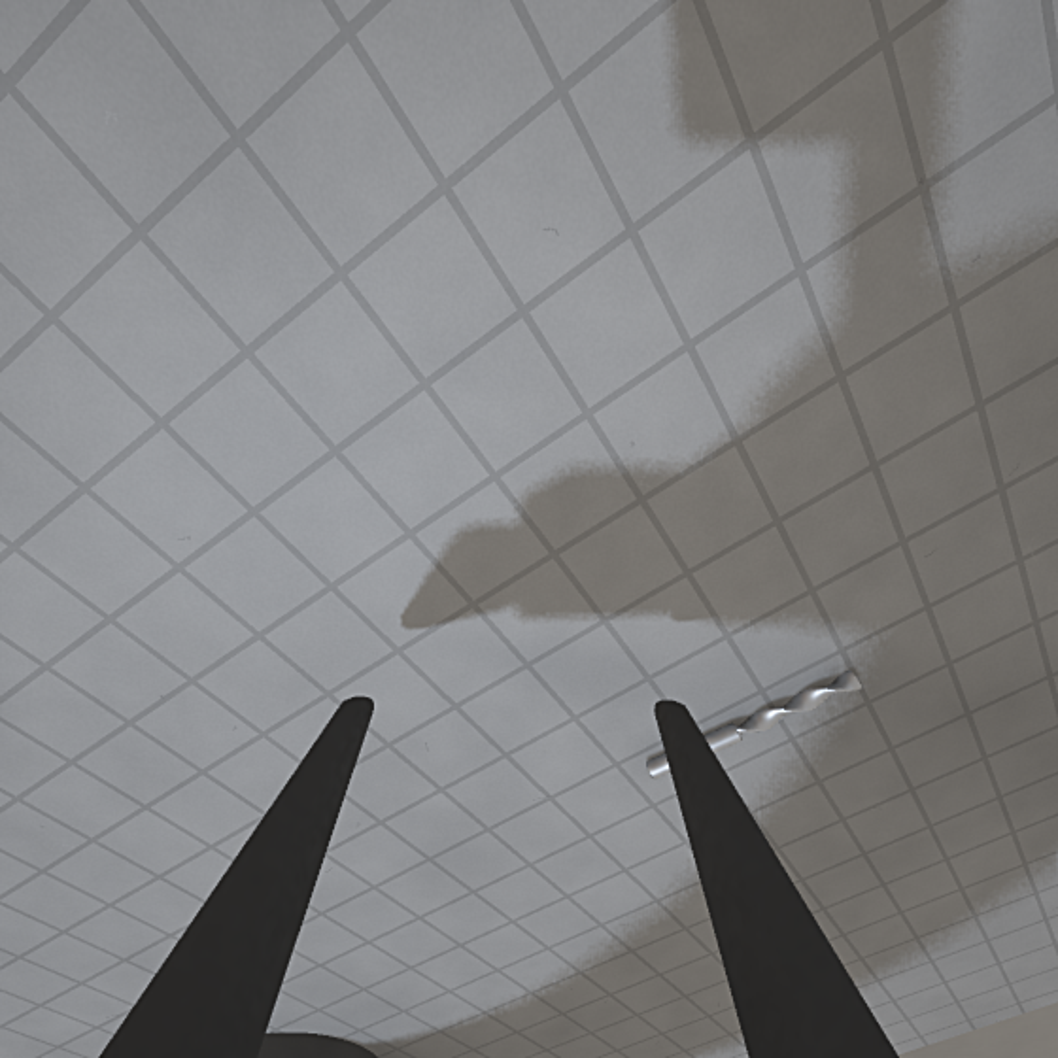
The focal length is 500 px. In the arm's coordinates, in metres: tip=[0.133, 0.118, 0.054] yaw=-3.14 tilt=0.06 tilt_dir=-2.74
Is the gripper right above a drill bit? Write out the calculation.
Drill bit: pixel (764, 718)
Going straight down, the gripper lands at: (511, 631)
Gap right in the picture: about 0.079 m
Gap up in the picture: about -0.032 m
Picture right, in the arm's axes = (cos(yaw), sin(yaw)) = (cos(-3.14), sin(-3.14)) = (-1.000, -0.002)
Picture up, in the arm's axes = (-sin(yaw), cos(yaw)) = (0.002, -1.000)
Move = gap right * picture right + gap up * picture up = 0.079 * (-1.000, -0.002) + (-0.032) * (0.002, -1.000) = (-0.079, 0.032) m
Goal = tip + move = (0.133, 0.118) + (-0.079, 0.032) = (0.054, 0.150) m
Distance to move = sqrt((-0.079)^2 + 0.032^2) = 0.085 m
Lined up (within 0.02 m)? 0.085 >= 0.02, so no
